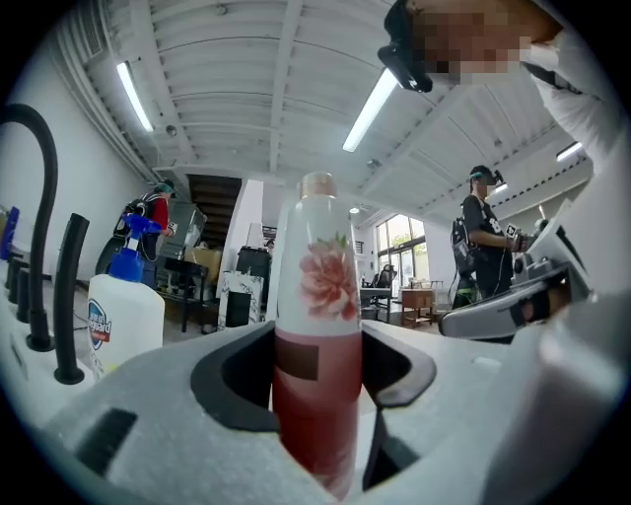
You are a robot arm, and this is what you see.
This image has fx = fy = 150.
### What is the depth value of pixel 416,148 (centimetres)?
About 187.8 cm.

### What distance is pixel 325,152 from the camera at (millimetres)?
About 2284 mm.

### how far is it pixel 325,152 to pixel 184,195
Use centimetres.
About 377.2 cm.

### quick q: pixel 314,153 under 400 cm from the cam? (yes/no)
Yes.

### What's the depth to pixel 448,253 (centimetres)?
About 357.4 cm.

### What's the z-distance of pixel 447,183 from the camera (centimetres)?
About 243.3 cm.

